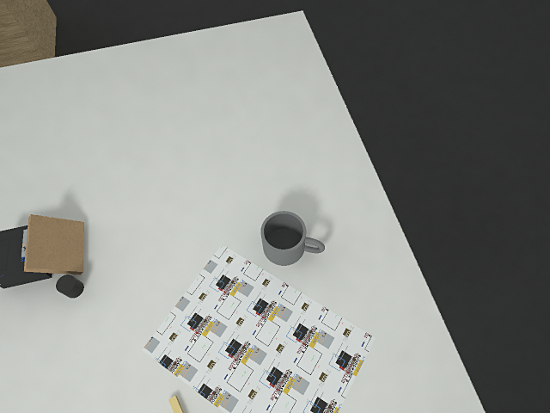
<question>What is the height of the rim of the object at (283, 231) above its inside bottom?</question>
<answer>5.6 cm</answer>
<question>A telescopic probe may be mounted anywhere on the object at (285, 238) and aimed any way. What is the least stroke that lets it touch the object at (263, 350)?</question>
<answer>1.9 cm</answer>
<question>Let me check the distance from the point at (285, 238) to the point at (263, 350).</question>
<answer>18.9 cm</answer>
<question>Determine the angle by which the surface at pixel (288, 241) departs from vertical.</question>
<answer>90 degrees</answer>
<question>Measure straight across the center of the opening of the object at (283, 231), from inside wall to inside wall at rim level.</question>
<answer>6.4 cm</answer>
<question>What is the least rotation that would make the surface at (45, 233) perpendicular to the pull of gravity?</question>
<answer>44 degrees</answer>
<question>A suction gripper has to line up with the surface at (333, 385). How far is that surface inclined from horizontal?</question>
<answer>0 degrees</answer>
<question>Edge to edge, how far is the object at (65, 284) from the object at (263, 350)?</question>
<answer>14.7 cm</answer>
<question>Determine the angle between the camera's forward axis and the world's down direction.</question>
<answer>29 degrees</answer>
